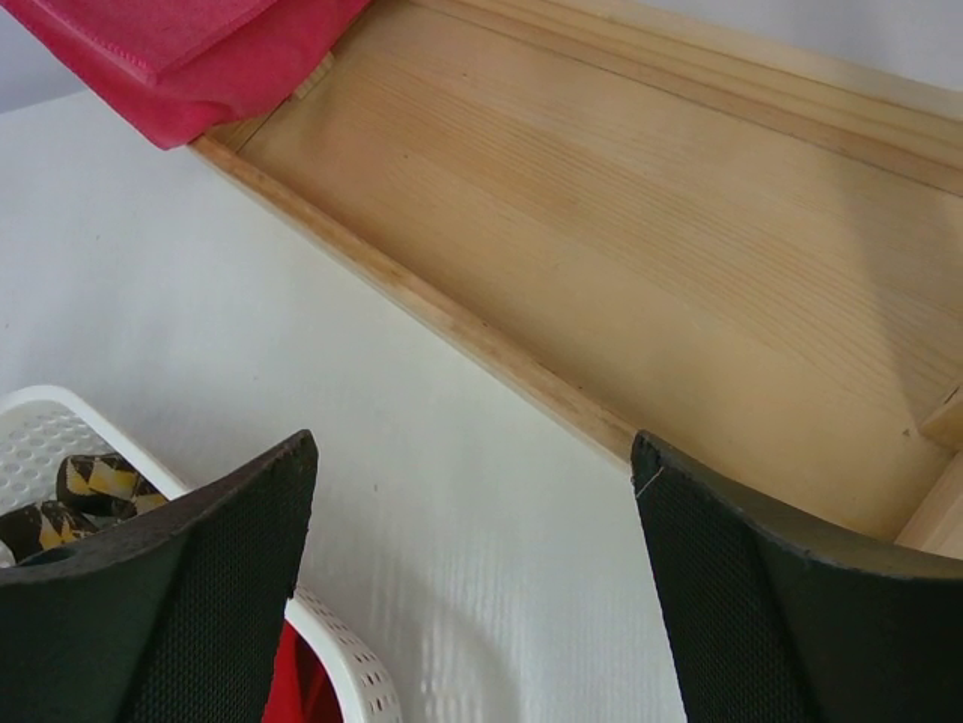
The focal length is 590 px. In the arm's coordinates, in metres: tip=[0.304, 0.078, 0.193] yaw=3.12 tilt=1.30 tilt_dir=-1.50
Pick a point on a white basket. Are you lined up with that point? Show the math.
White basket: pixel (48, 425)
Spot straight below the gripper: (586, 538)
Gap right in the picture ~ -0.331 m
Gap up in the picture ~ 0.079 m
Picture right, in the arm's axes = (cos(yaw), sin(yaw)) = (cos(3.12), sin(3.12)) = (-1.000, 0.022)
Picture up, in the arm's axes = (-sin(yaw), cos(yaw)) = (-0.022, -1.000)
Move = gap right * picture right + gap up * picture up = -0.331 * (-1.000, 0.022) + 0.079 * (-0.022, -1.000) = (0.329, -0.086) m
Goal = tip + move = (0.304, 0.078) + (0.329, -0.086) = (0.633, -0.008) m
Distance to move = sqrt(0.329**2 + (-0.086)**2) = 0.340 m
Lined up (within 0.02 m)? 0.340 >= 0.02, so no
